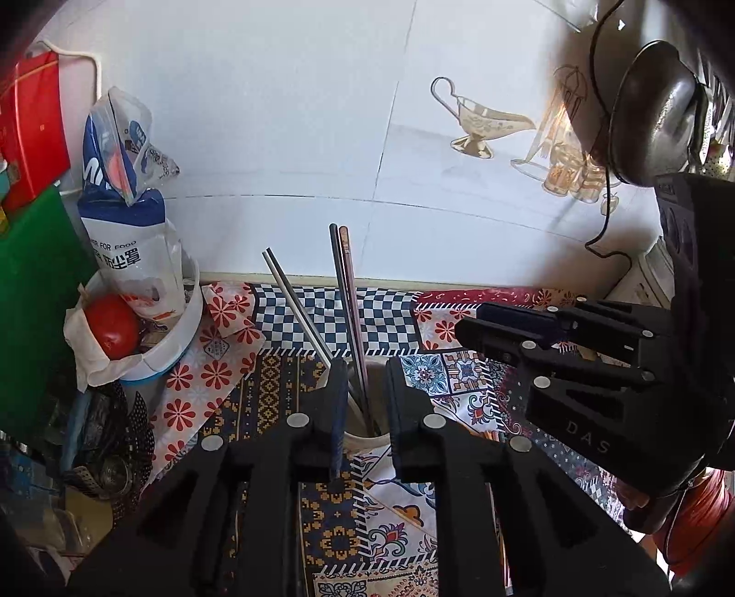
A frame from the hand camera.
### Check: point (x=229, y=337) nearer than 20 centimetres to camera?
No

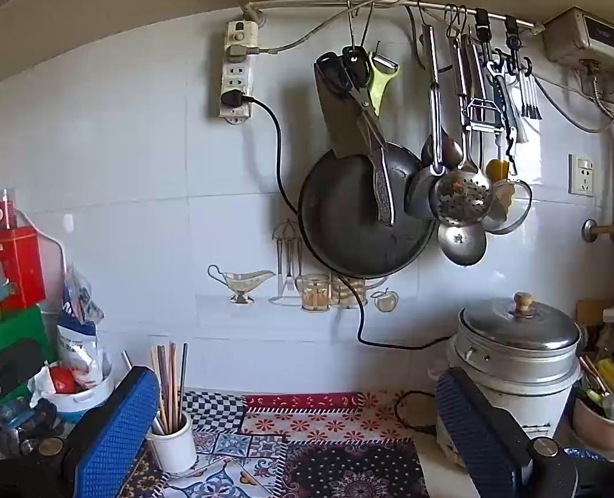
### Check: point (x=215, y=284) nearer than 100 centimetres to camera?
Yes

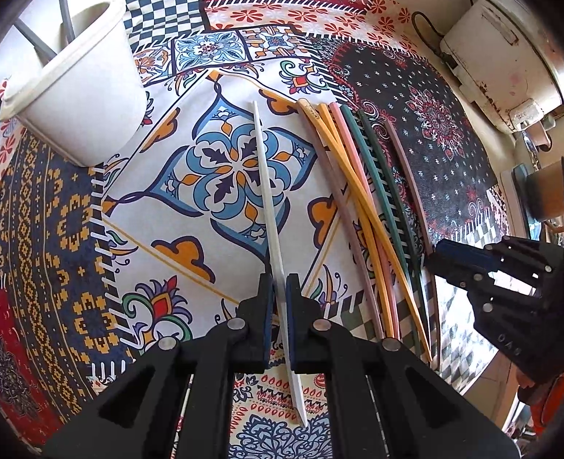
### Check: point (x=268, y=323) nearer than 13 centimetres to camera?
Yes

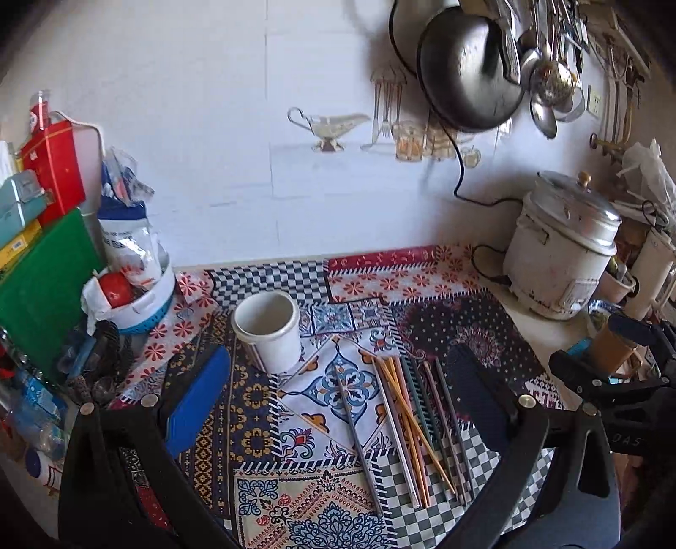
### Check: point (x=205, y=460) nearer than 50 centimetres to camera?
Yes

